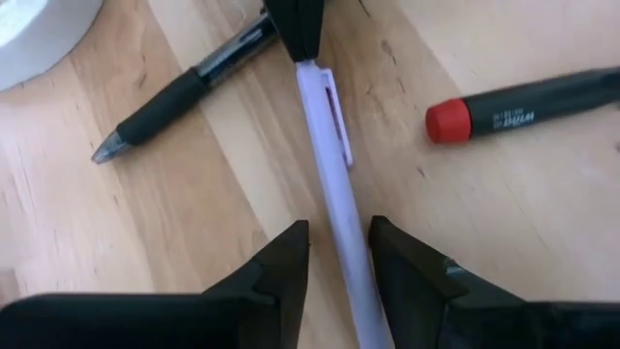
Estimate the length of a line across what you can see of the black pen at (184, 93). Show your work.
Physical span ≈ 1.1 cm
Opposite edges: (174, 80), (194, 105)
Span in pixels = √((194 - 174)² + (105 - 80)²) = 32 px
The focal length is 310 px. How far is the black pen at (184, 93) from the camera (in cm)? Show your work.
Depth = focal length · physical span / span in pixels = 310 · 1.1 / 32 = 10.7 cm
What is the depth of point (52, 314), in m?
0.034
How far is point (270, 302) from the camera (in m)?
0.052
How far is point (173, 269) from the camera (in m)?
0.108
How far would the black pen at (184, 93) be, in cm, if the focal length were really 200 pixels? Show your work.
Depth = focal length · physical span / span in pixels = 200 · 1.1 / 32 = 6.9 cm
